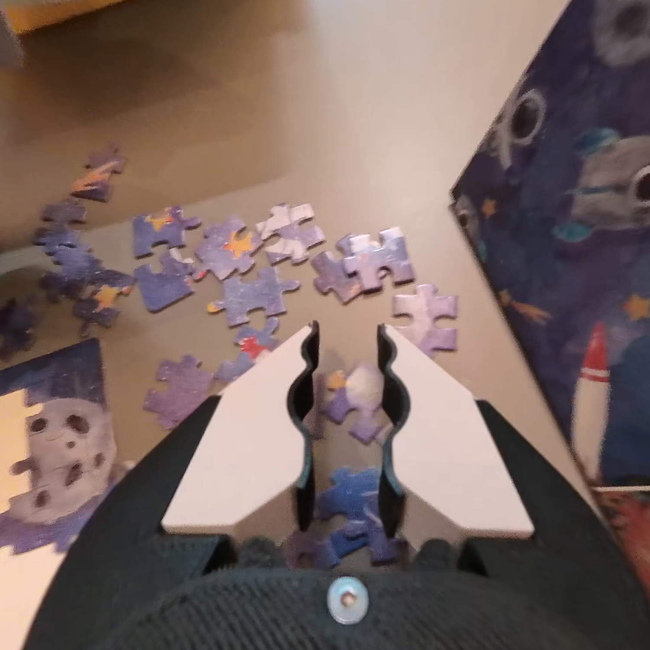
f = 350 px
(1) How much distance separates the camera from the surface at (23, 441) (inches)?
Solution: 7.5 inches
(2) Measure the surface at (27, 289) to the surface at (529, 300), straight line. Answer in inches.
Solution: 10.7 inches
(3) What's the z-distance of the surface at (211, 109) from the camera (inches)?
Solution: 9.5 inches
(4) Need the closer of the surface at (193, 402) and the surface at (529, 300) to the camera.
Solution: the surface at (529, 300)
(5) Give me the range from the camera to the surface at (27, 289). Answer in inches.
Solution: 8.8 inches
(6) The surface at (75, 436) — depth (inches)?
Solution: 7.3 inches
